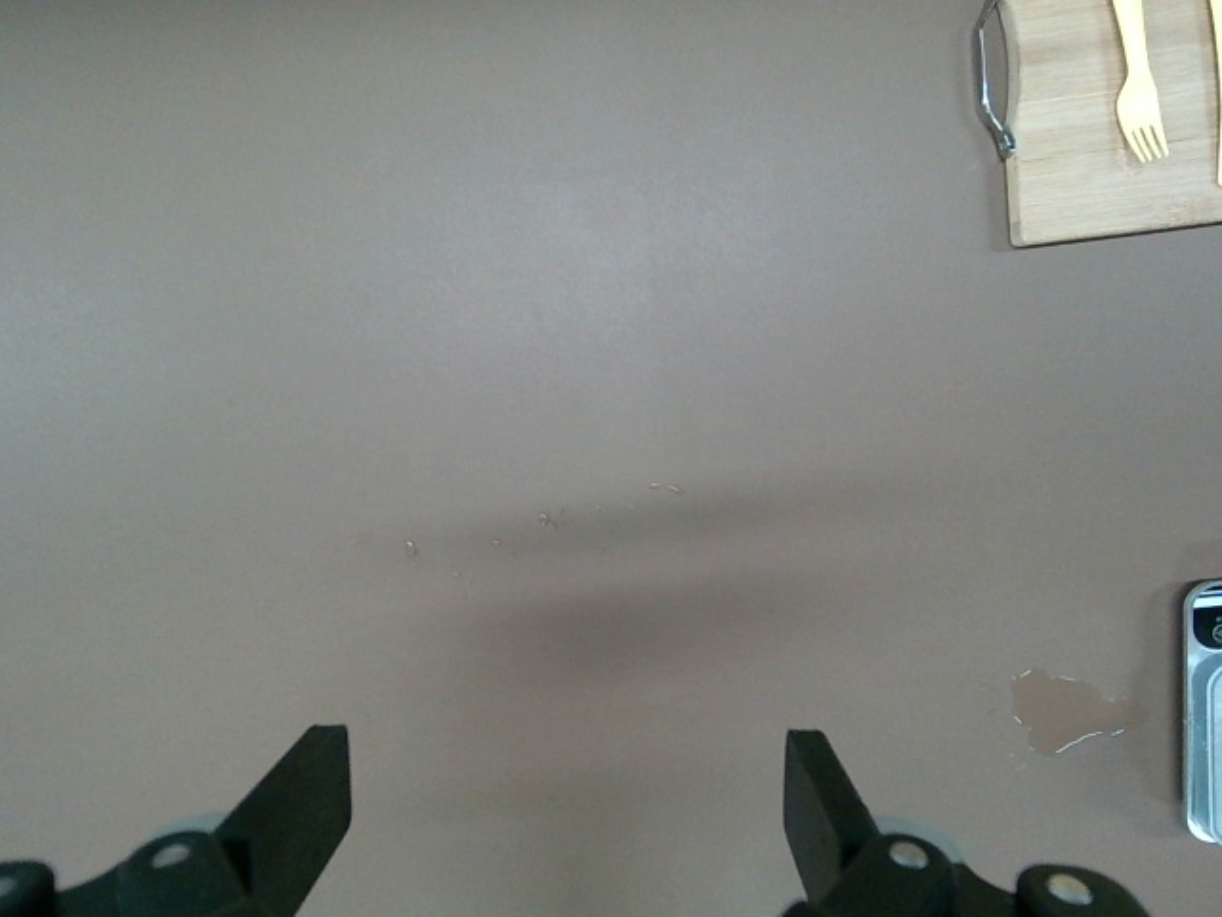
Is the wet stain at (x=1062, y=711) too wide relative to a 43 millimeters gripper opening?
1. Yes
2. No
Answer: 1
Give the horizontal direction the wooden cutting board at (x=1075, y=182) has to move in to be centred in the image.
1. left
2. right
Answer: 1
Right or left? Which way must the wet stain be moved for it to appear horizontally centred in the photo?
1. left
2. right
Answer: 1
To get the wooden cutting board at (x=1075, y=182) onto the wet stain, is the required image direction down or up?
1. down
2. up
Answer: 1
